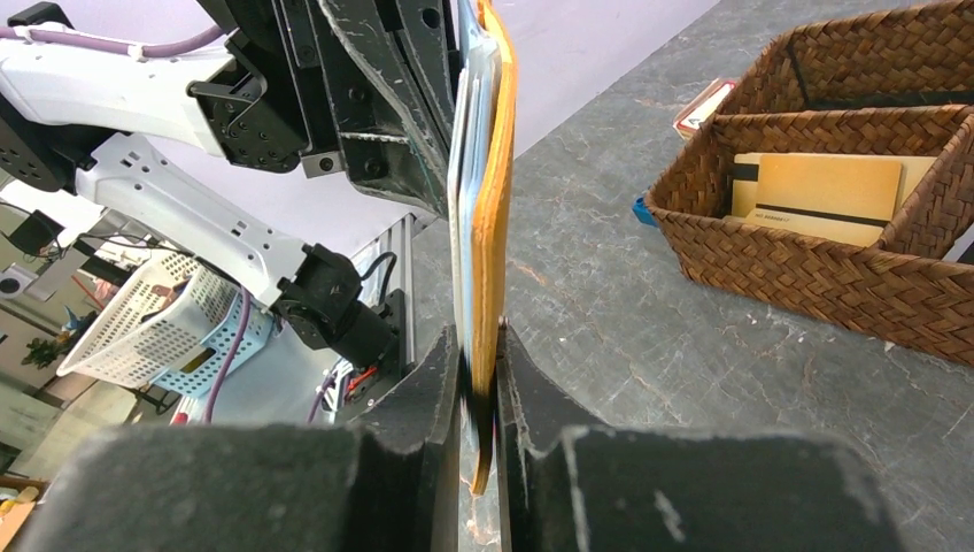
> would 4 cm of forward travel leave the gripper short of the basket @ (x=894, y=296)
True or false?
True
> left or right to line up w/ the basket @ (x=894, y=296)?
Right
